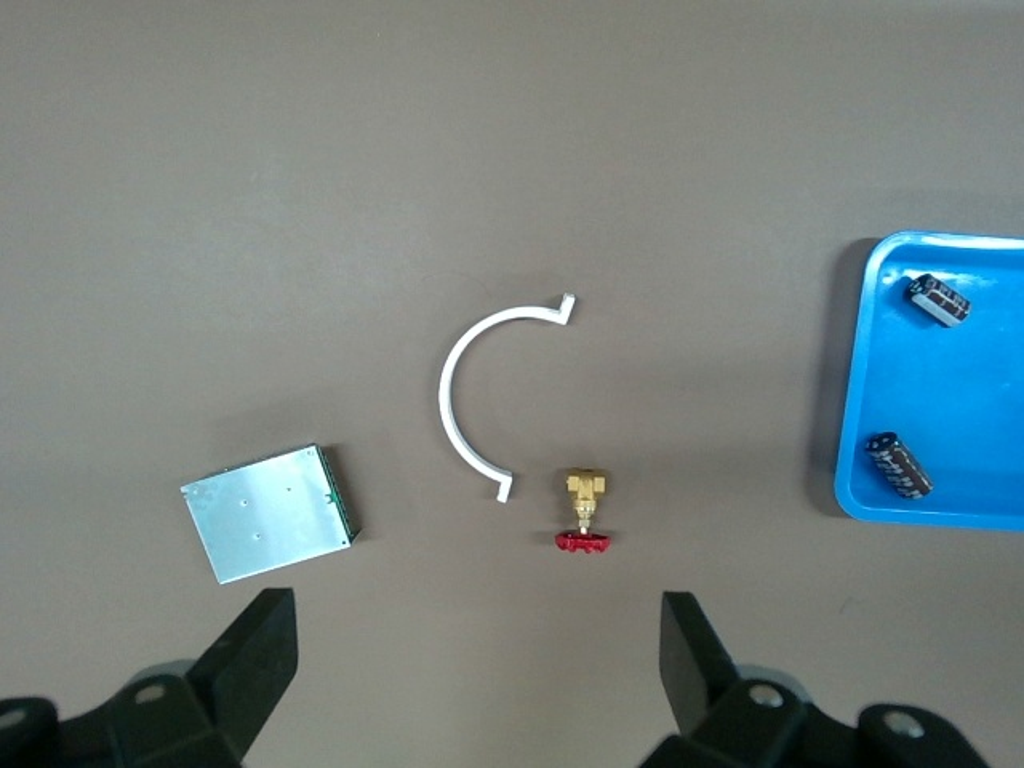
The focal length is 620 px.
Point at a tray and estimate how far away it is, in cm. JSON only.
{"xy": [936, 384], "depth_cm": 58.1}
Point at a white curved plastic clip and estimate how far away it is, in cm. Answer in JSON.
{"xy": [520, 312], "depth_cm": 55.1}
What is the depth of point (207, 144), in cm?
55.1
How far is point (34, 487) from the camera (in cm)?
59.0
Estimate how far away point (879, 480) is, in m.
0.589
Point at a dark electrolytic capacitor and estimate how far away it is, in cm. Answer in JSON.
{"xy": [890, 455], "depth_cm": 56.0}
